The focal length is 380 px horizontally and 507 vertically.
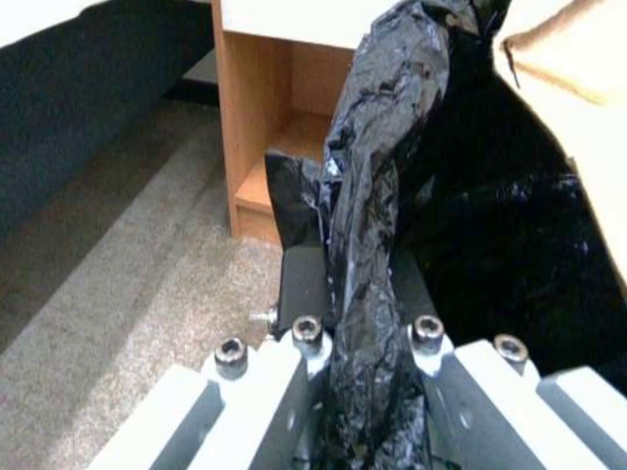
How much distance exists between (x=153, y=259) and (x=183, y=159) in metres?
0.25

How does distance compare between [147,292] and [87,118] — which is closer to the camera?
[87,118]

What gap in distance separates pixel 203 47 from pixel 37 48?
1.183 feet

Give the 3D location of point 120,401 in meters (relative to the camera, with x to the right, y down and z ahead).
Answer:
(-0.249, 0.161, 0.482)

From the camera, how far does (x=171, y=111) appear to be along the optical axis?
3.217 ft

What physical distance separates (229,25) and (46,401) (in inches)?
17.21

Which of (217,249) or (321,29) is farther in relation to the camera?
(217,249)

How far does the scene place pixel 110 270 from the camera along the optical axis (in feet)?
2.04

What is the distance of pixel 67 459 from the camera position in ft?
1.42

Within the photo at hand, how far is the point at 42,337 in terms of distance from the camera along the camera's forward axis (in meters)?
0.53

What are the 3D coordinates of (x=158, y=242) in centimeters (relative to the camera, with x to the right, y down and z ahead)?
(-27.6, 1.0, 67.1)

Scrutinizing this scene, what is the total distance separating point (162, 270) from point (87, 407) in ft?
0.65

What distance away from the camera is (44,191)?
418 millimetres

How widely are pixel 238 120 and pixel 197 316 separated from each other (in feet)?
0.77

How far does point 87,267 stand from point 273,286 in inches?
12.29

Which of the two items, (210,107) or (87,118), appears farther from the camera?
(210,107)

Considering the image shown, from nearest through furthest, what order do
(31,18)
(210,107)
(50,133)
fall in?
(31,18) → (50,133) → (210,107)

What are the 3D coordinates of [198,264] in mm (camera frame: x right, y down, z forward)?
(-195, 38, 640)

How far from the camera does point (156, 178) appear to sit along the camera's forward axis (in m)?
0.79

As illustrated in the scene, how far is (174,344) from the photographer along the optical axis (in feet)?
1.77

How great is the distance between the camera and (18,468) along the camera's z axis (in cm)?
42.4

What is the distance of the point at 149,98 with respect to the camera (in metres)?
0.57

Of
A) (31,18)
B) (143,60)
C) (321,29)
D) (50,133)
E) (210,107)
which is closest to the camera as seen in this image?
(31,18)
